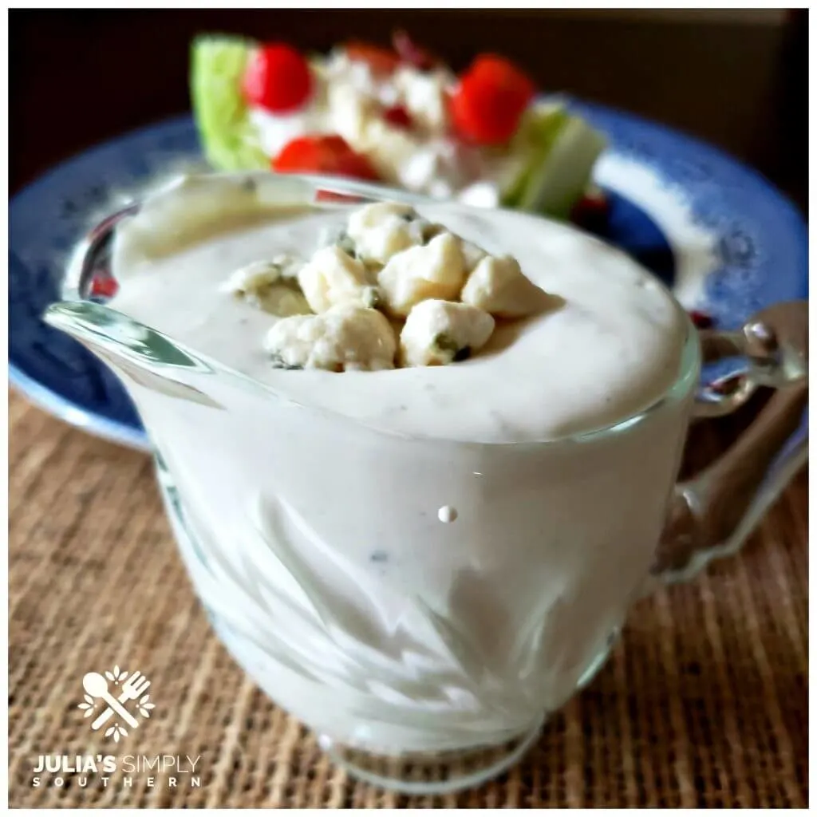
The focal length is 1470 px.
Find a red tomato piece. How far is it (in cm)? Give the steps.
Position in the image: (324, 159)
Edge pixels: (279, 153), (371, 164)
Size in the image = sqrt((371 - 279)^2 + (164 - 153)^2) = 93 px
Actual size: about 2.7 cm
Depth = focal length * actual size / size in the image = 1470 * 2.7 / 93 = 42.7 cm
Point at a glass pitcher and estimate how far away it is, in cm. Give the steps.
Position in the image: (434, 529)
Edge pixels: (165, 506), (731, 551)
Size in the image = sqrt((731 - 165)^2 + (551 - 506)^2) = 568 px
Actual size: about 10.3 cm
Depth = focal length * actual size / size in the image = 1470 * 10.3 / 568 = 26.7 cm
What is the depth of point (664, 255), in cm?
43.6
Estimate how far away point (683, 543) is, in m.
0.296
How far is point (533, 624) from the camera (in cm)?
26.8
